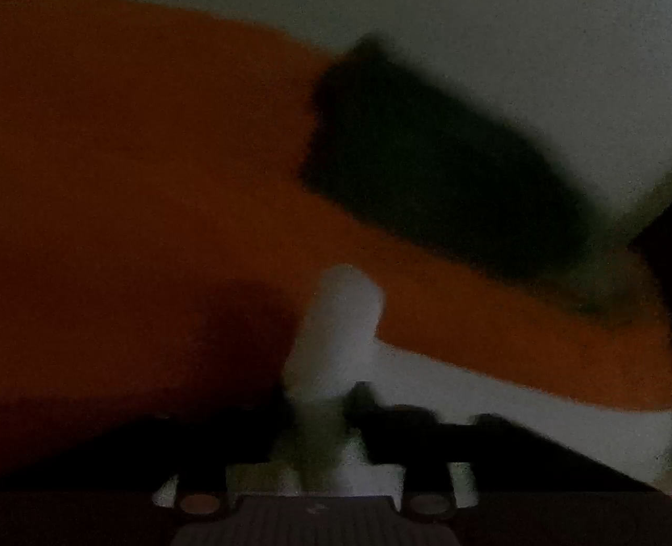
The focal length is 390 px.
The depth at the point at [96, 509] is 0.050m.
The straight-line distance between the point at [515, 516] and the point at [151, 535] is 0.060m.
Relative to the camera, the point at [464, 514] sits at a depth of 0.055m.
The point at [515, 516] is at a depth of 0.053m.
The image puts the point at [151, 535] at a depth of 0.047m.
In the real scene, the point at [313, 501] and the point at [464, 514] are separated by 0.026m, point to point.
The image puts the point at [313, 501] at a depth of 0.058m.
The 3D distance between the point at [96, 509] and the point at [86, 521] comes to 0.004m.
